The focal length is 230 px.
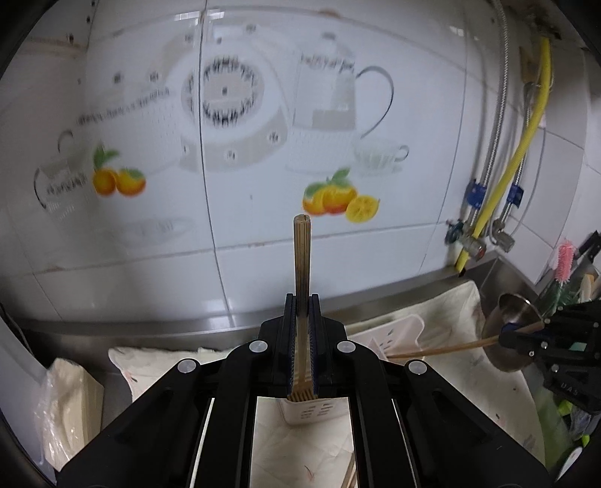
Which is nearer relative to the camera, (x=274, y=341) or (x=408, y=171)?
(x=274, y=341)

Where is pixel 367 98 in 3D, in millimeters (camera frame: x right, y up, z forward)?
(66, 149, 198)

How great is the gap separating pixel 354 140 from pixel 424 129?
104 millimetres

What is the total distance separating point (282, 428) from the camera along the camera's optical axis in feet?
0.834

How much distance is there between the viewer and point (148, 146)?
16.4 centimetres

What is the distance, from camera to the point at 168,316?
0.906 ft

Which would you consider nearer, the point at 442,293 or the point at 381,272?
the point at 381,272

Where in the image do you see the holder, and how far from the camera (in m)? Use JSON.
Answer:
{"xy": [391, 334], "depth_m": 0.278}

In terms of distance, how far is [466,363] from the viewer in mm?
327

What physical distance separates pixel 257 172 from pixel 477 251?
0.348 metres

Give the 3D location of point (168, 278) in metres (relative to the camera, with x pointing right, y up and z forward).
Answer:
(-0.163, -0.044, 0.245)

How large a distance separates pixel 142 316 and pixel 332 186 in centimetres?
31.3

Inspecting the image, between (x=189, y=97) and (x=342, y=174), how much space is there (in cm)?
17.4

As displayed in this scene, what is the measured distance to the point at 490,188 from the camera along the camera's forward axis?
1.058ft

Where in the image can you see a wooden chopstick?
[301,259]

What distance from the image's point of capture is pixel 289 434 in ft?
0.808

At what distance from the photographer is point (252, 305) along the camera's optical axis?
307mm

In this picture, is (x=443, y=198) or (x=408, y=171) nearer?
(x=408, y=171)

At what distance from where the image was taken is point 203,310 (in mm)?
287
